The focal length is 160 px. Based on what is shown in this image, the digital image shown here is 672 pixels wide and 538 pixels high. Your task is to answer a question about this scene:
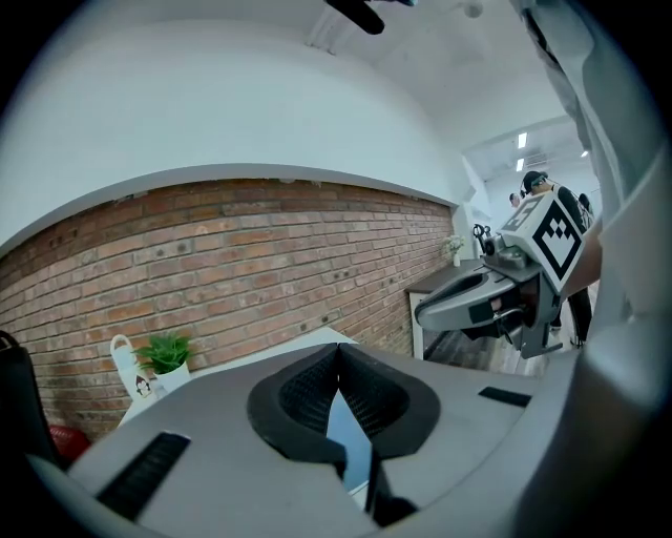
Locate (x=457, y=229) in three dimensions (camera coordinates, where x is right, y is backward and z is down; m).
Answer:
(1.652, -1.871, -0.516)

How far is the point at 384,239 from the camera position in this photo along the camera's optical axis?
1016 mm

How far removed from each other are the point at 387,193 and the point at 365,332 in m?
0.967

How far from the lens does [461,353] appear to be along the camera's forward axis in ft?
3.923

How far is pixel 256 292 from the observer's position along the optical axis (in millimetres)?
576

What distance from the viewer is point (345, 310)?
0.803 m

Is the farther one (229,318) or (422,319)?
(229,318)

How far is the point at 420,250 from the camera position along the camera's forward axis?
1.284m

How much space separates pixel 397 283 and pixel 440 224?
1.115m

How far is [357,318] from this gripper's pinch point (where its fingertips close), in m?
0.773

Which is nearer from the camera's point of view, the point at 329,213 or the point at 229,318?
the point at 229,318

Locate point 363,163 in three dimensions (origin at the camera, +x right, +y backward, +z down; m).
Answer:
(0.139, -0.759, -0.555)

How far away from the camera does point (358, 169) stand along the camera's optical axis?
73.3 centimetres

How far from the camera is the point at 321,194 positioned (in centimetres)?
77.1

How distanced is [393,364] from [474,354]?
1807 millimetres

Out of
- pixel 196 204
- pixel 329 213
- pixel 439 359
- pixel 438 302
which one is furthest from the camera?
pixel 439 359

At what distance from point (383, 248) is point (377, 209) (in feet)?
0.861

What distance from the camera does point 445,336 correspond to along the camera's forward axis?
1.507 meters

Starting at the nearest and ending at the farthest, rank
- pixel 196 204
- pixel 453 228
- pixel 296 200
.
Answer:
1. pixel 196 204
2. pixel 296 200
3. pixel 453 228

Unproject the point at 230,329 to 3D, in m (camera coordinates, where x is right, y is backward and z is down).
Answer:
(-0.404, -0.509, 0.236)

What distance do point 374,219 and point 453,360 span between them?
1.459m

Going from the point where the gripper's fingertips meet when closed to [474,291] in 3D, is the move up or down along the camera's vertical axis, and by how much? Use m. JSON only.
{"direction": "up", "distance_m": 0.029}

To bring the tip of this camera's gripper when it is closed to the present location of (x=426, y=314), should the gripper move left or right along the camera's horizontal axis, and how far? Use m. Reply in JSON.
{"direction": "right", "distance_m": 0.084}

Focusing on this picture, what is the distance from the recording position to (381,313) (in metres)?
0.952

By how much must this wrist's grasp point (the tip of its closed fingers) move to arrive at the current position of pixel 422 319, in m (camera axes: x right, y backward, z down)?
(0.082, -0.042, 0.003)

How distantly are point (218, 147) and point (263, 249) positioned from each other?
41.5 cm

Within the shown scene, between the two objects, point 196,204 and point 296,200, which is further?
point 296,200
